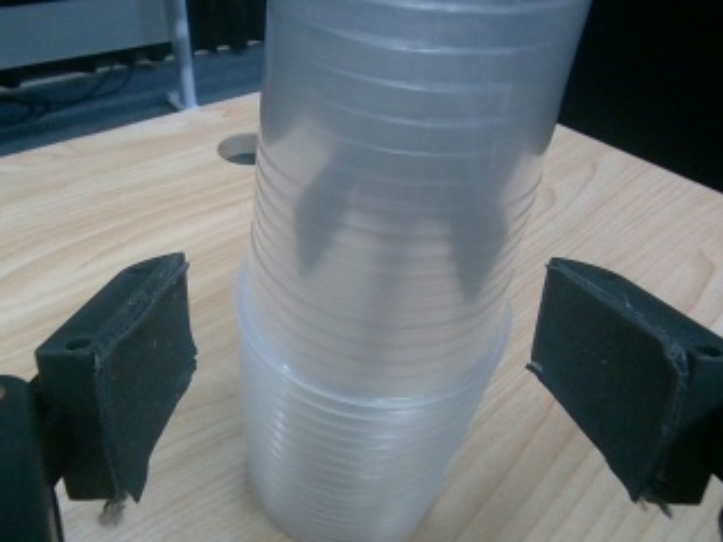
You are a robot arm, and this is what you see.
camera to point [385, 369] distance pls
In cm, please. approx. 10.2cm
Point [285, 91] vs point [626, 102], which is nearer the lens? point [285, 91]
depth of point [321, 509]
In cm, please. approx. 14.6cm
From this vantage point, how far off is point [75, 446]? In cm, please. approx. 6.3cm
